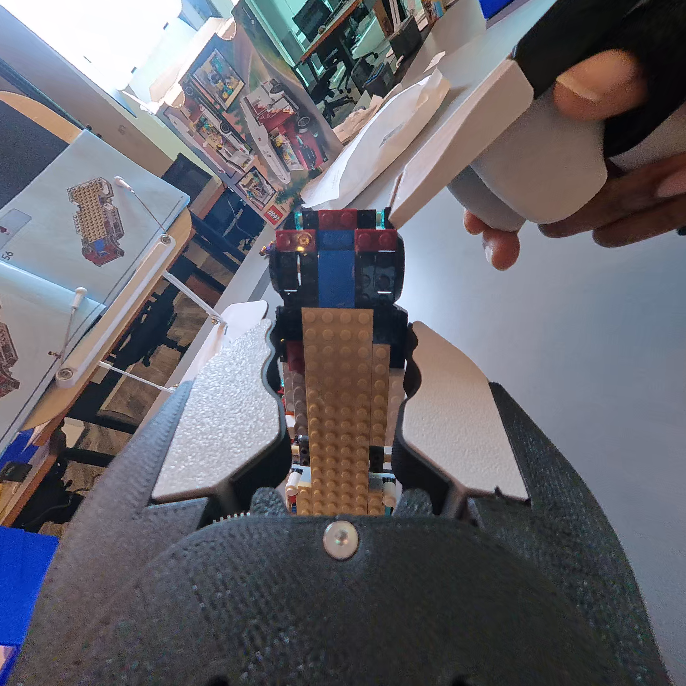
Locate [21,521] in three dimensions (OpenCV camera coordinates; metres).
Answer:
(-1.367, 0.760, 1.225)

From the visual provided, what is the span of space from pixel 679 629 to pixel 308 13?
5.13m

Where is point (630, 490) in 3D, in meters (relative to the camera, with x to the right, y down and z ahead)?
(0.128, 0.065, 0.128)

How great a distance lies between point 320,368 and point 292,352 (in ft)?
0.05

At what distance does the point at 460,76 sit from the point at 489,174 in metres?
0.50

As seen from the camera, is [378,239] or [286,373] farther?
[286,373]

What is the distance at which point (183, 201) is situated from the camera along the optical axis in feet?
1.30

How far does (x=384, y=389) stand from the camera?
13.4 cm

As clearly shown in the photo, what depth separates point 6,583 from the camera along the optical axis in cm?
36.4

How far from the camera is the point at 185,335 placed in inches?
125.26

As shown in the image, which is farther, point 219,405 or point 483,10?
point 483,10

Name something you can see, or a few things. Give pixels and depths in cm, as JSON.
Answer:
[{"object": "long toy-brick model", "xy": [339, 371], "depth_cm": 13.3}, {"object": "grey table", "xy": [556, 371], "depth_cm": 16.8}]

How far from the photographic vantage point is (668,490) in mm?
121

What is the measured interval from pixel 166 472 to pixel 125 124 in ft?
16.23

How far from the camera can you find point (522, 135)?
0.319 feet

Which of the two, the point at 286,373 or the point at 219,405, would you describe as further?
the point at 286,373

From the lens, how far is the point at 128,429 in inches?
66.95

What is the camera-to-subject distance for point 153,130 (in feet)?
11.15
